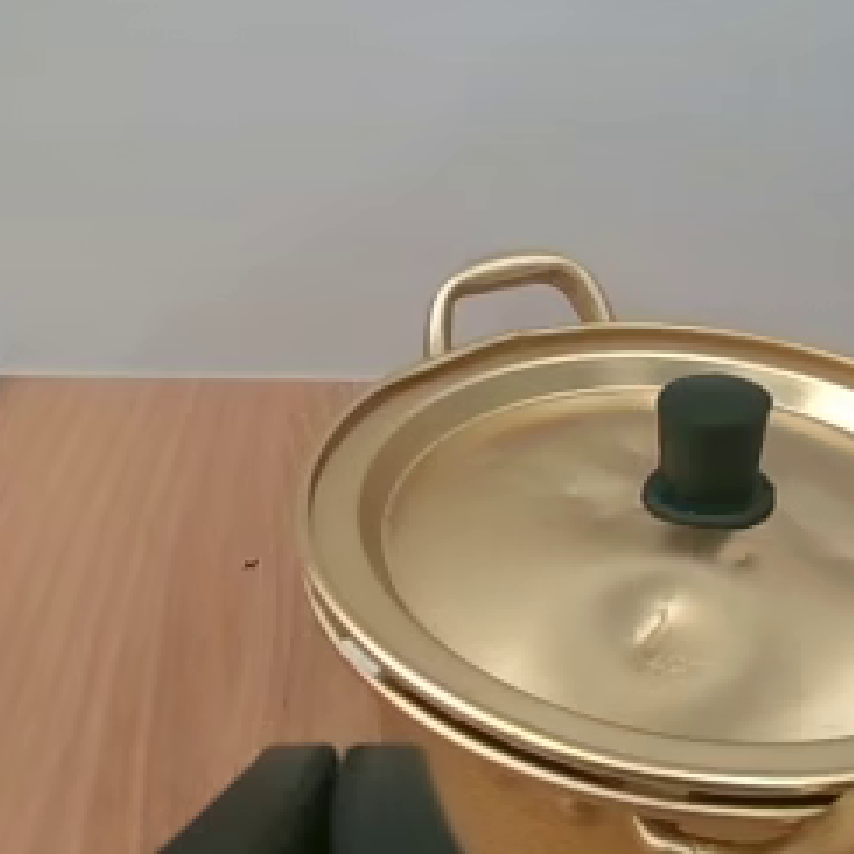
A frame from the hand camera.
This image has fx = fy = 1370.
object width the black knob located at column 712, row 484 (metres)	0.020
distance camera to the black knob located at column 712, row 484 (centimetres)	27.8
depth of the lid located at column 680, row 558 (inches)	10.8
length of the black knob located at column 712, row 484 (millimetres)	31
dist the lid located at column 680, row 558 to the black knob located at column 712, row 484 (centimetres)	1.7
